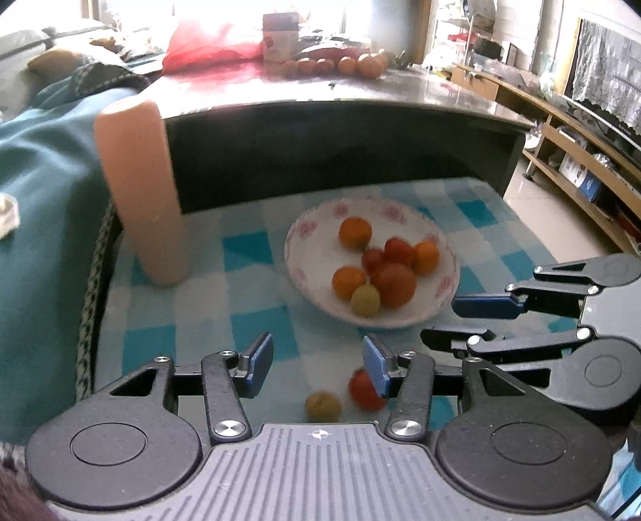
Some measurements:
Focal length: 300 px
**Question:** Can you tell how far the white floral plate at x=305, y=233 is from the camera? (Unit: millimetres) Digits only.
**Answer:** 325

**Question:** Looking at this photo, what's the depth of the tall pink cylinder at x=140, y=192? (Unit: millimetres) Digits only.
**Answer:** 205

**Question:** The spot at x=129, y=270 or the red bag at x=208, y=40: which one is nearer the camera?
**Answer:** spot at x=129, y=270

